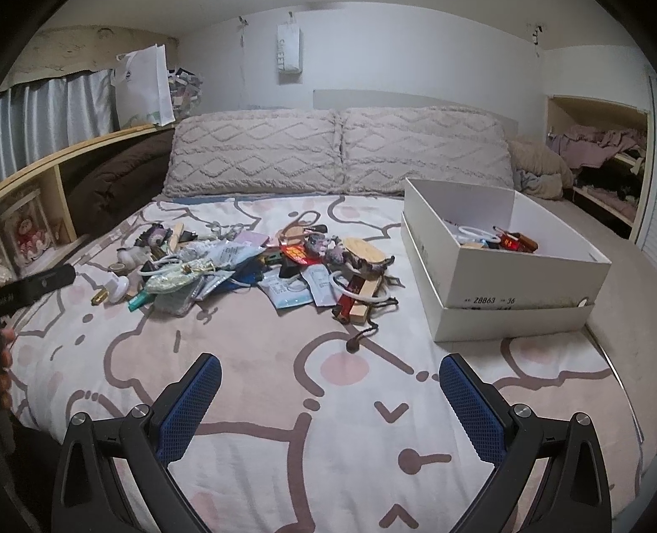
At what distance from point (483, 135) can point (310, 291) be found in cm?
91.7

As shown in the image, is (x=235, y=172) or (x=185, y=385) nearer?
(x=185, y=385)

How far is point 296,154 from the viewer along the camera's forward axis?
804 mm

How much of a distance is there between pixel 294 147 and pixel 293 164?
2.60 inches

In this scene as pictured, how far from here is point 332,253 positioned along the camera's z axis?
377mm

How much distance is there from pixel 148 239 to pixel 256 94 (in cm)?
108.9

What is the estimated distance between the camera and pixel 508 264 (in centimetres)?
20.6

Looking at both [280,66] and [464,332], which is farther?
[280,66]

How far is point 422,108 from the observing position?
0.813 metres

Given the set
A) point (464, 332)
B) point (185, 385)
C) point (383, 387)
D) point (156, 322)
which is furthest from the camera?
point (156, 322)

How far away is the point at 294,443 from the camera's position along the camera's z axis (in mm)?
163

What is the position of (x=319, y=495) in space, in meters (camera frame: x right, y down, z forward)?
(-0.007, 0.158, 0.127)

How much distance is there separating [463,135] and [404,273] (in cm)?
73.6

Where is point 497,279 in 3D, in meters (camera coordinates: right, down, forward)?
(0.167, 0.010, 0.216)

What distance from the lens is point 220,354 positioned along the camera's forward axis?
24.6cm

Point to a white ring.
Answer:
[475, 232]

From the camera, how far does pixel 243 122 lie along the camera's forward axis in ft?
2.641

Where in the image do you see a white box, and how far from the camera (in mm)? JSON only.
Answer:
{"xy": [497, 261], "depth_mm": 207}

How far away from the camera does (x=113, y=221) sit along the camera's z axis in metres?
0.585
